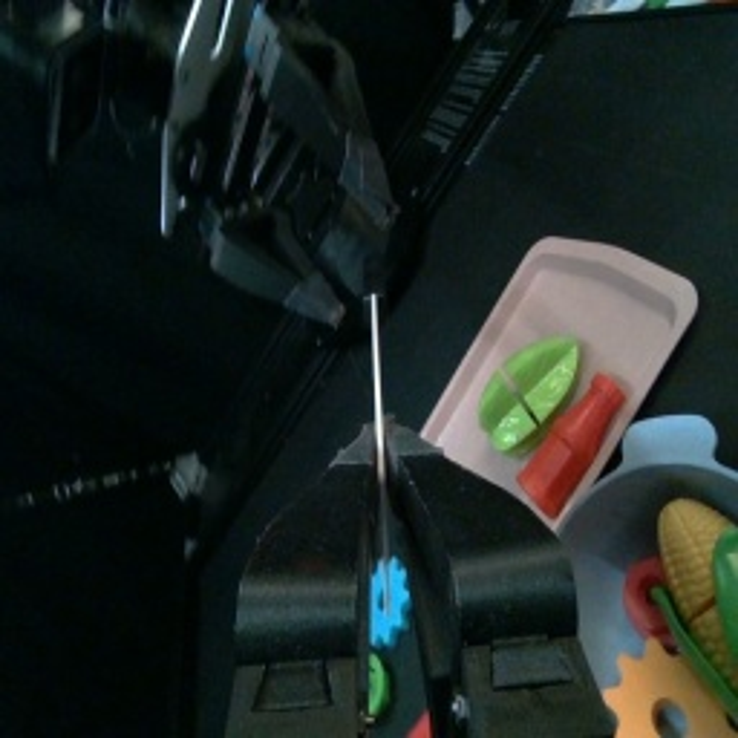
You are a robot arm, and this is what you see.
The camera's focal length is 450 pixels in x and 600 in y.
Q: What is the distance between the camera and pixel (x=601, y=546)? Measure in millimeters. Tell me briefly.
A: It's 236 mm away.
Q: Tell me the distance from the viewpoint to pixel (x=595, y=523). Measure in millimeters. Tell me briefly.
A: Somewhere near 234 mm.
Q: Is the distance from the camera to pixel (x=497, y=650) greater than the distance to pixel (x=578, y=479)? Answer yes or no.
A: No
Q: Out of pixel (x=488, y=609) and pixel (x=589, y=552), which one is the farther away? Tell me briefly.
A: My answer is pixel (x=589, y=552).
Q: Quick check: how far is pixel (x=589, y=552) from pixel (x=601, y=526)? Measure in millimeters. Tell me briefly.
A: They're about 13 mm apart.
